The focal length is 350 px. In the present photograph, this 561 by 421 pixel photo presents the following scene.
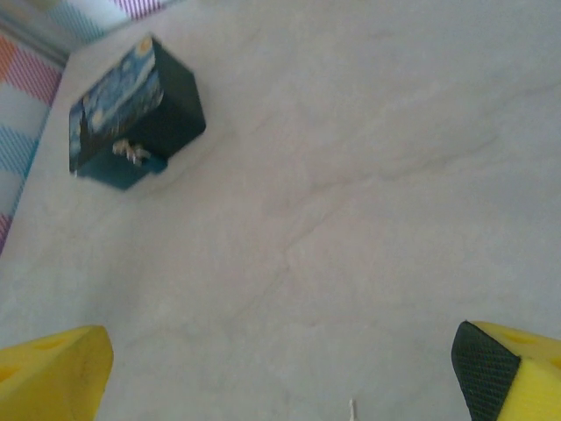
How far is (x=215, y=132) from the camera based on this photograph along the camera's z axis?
42.8cm

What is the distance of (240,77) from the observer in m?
0.434

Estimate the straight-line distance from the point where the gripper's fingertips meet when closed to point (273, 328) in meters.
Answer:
0.230

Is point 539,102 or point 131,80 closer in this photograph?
point 539,102

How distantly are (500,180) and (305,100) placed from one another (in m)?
0.202

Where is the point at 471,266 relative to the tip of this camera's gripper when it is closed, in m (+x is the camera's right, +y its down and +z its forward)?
(0.138, 0.004, 0.152)

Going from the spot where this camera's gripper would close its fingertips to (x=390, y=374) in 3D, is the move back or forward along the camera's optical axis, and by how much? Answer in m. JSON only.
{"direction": "forward", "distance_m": 0.159}

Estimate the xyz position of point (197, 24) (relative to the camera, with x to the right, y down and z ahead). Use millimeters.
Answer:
(-120, -286, 521)

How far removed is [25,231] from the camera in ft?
2.038

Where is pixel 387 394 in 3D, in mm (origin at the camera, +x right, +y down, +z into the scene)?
(81, 133, 249)

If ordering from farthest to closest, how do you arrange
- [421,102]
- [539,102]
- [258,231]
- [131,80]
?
[131,80] → [258,231] → [421,102] → [539,102]

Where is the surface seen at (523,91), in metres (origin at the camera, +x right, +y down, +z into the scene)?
(0.188, -0.091, 0.259)

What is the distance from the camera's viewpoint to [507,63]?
0.271 metres

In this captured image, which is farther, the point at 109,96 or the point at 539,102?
the point at 109,96

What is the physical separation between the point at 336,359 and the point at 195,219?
221 mm

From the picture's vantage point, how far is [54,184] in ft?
2.019

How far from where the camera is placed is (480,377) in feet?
0.268

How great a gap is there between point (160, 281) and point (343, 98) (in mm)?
288

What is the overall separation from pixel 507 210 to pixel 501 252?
0.030 m

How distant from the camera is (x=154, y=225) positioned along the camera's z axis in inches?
17.22

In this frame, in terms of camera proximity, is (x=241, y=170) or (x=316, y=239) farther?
(x=241, y=170)

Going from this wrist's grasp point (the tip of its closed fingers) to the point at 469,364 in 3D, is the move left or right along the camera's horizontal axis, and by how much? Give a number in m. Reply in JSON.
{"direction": "right", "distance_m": 0.047}

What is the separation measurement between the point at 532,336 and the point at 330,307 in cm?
21.7

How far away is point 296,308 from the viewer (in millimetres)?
305

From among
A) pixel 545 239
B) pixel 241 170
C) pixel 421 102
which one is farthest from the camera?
pixel 241 170

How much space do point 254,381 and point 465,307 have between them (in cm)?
18.6

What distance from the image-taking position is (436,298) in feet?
0.821
